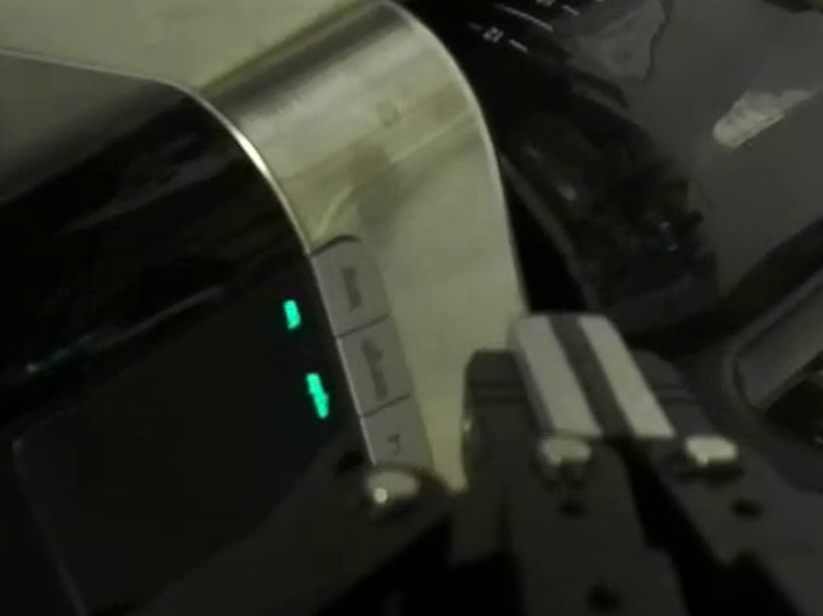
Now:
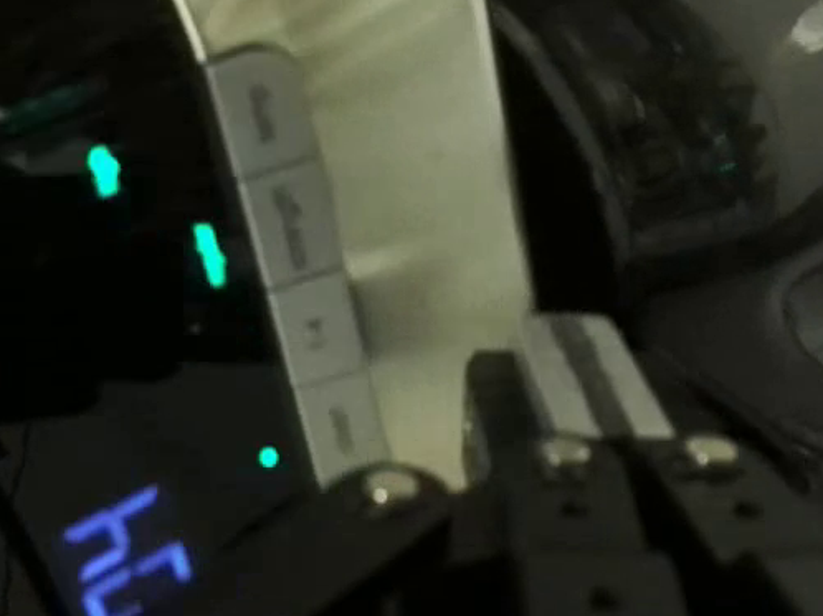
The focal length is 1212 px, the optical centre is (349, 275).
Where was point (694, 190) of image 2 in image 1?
[647, 268]
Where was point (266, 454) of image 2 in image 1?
hidden
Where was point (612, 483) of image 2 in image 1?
on the gripper
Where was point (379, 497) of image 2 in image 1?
on the gripper
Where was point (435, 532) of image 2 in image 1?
on the gripper
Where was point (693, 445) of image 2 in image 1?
on the gripper
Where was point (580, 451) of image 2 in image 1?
on the gripper
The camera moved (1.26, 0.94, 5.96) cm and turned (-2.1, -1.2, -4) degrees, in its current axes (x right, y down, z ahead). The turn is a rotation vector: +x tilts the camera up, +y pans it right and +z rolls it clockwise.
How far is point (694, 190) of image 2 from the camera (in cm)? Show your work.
Same point in image 1: (647, 268)
Lens distortion: small
Corrected for the turn = (647, 268) rotated by (2.1, 1.2, 4) degrees = (676, 245)
Disparity in y = 245 − 190 = 55 px
Pixels from centre = 245 − 275 = -30 px
Depth = (focal length × move down − pixels from centre × move ahead) / disparity = (1212 × 0.94 − (-30) × 5.96) / 55 = (1139.28 − (-178.8)) / 55 = 1318.08 / 55 = 24.0 cm
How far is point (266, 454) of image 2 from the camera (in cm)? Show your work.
Same point in image 1: hidden, so can't triangulate
Depth by eye ≈ 16.3 cm
